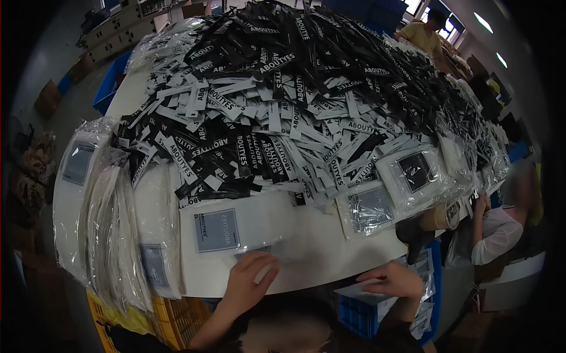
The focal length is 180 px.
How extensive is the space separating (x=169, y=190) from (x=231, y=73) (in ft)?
0.93

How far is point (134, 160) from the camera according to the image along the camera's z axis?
0.37 m

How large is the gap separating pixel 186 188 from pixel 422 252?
0.88 meters

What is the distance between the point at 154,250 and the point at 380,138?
578mm

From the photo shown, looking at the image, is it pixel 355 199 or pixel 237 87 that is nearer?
pixel 237 87

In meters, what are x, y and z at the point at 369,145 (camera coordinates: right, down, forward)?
(0.217, -0.074, 0.399)

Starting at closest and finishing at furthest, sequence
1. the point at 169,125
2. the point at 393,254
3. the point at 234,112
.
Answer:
the point at 234,112, the point at 169,125, the point at 393,254

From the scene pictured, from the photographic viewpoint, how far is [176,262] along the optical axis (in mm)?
312

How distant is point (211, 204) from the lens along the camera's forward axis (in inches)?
15.06

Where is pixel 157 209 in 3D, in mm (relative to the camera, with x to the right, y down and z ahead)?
(-257, 71, 312)

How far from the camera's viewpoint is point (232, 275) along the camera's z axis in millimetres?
263

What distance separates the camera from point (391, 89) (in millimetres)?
345

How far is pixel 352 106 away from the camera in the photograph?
1.234 feet

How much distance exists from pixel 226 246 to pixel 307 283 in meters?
0.20

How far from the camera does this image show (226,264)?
1.110 ft

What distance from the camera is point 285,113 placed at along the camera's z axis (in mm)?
397

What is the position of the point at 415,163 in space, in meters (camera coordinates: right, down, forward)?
(0.325, -0.030, 0.345)

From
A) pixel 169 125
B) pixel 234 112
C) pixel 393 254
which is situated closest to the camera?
pixel 234 112

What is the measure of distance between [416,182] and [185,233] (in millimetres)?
537

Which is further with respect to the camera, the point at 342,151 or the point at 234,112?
the point at 342,151

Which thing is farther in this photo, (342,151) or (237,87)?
(342,151)

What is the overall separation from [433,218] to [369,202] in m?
0.25

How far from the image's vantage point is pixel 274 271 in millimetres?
278
